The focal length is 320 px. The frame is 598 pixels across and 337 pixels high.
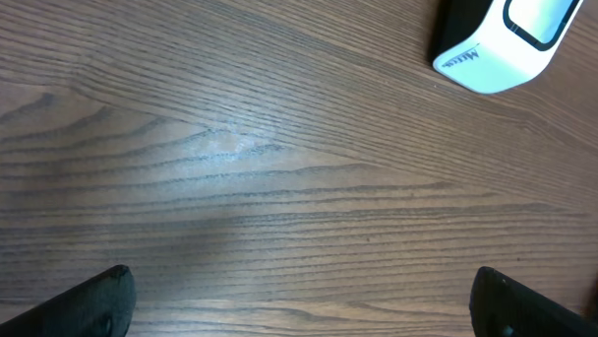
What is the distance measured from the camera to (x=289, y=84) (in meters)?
0.250

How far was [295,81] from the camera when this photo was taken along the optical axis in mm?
252

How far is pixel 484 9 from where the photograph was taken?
255 millimetres

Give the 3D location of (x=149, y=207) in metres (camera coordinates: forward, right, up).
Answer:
(0.211, -0.099, -0.026)

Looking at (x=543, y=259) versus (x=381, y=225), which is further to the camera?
(x=543, y=259)

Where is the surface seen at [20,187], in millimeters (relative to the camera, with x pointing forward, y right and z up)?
(183, -162, -11)

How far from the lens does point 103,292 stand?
0.255ft

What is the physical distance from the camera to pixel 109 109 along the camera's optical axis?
7.92 inches

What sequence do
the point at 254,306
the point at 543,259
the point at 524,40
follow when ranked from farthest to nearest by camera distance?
the point at 543,259 → the point at 524,40 → the point at 254,306

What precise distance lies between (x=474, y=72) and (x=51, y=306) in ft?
1.103

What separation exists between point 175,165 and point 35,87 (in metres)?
0.090

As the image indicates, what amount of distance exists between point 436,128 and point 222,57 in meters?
0.211

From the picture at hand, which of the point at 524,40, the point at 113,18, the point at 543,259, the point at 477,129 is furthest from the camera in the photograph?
the point at 543,259

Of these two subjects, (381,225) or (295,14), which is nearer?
(295,14)

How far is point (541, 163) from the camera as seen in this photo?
1.253ft

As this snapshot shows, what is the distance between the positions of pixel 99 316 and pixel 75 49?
0.183 meters

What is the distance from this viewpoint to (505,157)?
35.5cm

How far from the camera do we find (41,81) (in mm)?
187

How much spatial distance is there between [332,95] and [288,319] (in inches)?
7.28

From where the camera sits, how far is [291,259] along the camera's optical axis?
252 mm

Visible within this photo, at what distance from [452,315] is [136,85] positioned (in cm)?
35.5

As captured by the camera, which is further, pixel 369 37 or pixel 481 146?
pixel 481 146

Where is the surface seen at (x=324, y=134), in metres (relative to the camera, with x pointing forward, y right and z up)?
(0.263, 0.021, 0.028)
